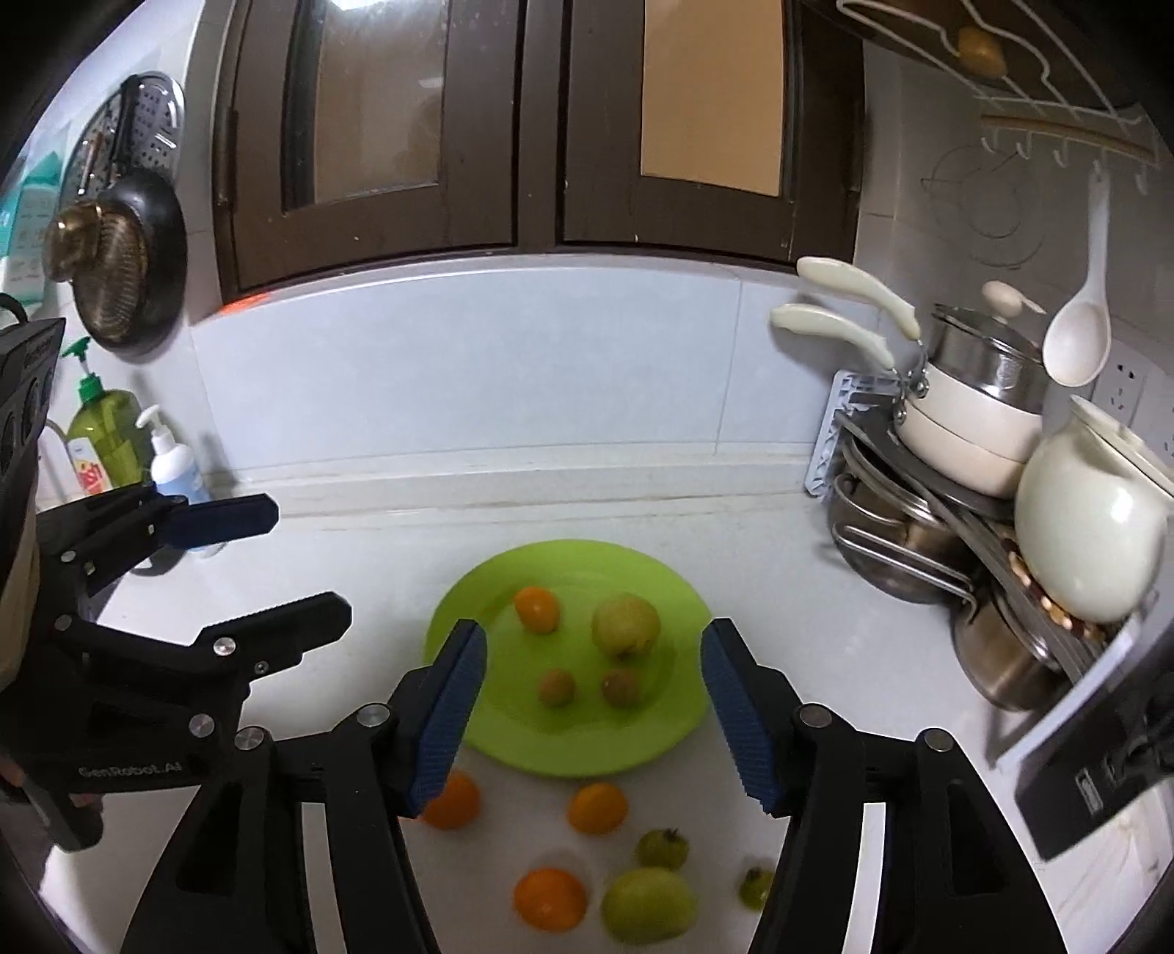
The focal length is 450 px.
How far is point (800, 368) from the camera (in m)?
0.447
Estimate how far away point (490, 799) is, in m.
0.236
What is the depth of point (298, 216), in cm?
33.4
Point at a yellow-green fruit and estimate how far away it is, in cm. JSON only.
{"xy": [625, 624], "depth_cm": 30.7}
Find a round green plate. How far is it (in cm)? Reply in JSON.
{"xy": [580, 740], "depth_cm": 26.6}
